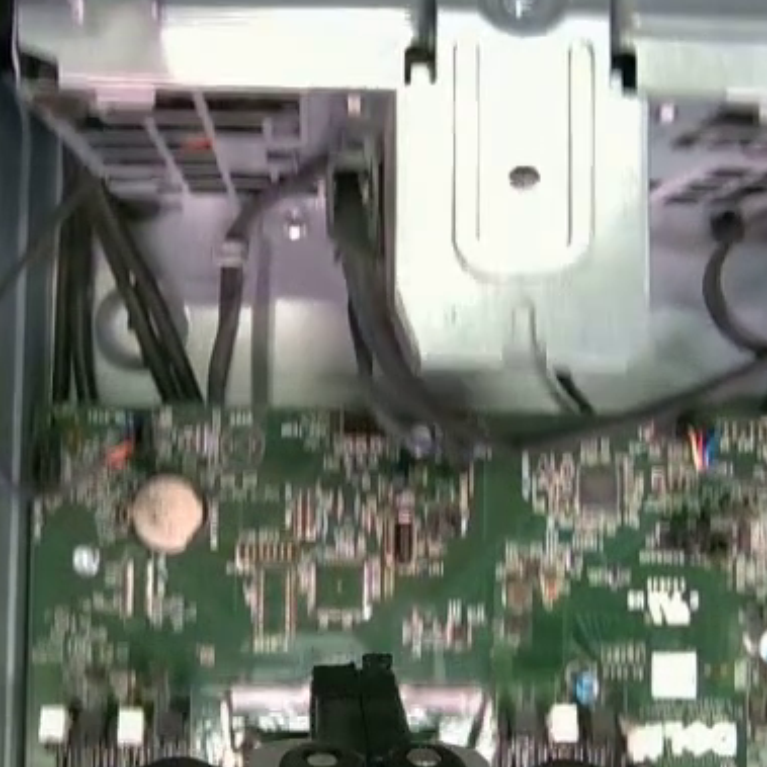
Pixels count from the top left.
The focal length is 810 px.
**Determine the physical width of the coin battery at (166, 515).**
Probably around 2.1 cm.

